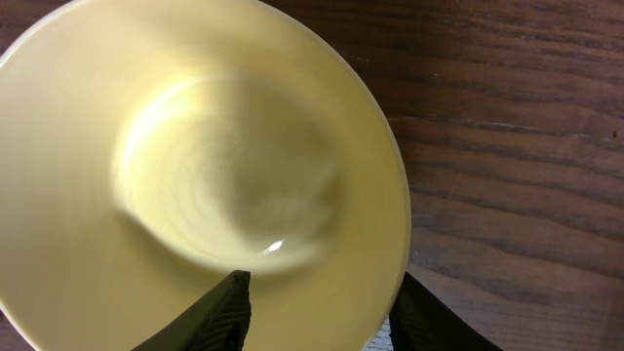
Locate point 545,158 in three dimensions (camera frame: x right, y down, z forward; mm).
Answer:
(91, -7, 123)

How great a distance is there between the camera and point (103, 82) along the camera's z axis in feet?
0.323

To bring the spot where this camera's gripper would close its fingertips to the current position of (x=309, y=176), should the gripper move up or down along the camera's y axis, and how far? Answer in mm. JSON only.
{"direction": "up", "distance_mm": 33}

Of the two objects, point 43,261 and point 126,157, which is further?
point 126,157

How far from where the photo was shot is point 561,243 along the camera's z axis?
129mm

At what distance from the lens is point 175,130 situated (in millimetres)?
123

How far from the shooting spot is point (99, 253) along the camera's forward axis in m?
0.111

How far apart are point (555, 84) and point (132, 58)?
14.9 cm

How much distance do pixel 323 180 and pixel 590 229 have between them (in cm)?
11.1

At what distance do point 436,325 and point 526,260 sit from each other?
92 mm

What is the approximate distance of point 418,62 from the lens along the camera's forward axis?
0.119 m

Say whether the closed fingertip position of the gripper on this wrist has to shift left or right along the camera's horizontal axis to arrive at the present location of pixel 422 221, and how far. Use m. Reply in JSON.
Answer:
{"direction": "right", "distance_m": 0.046}

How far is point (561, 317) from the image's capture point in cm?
13.5

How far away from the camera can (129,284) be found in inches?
4.53

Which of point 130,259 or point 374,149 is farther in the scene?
point 130,259

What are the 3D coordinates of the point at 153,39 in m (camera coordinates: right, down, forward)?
(-0.048, -0.041, 0.095)

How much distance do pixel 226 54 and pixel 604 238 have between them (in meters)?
0.163

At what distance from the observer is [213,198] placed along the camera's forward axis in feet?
0.425

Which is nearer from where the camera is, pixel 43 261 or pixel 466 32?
pixel 43 261

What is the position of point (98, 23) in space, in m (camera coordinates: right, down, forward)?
(-0.058, -0.041, 0.085)

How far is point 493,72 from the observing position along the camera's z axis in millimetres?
119

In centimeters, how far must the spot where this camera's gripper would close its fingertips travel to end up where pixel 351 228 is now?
3.1

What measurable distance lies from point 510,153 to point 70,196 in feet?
0.525

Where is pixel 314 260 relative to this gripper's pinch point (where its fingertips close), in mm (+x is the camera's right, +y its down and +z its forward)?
(1, 0, 31)

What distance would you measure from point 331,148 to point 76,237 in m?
0.093
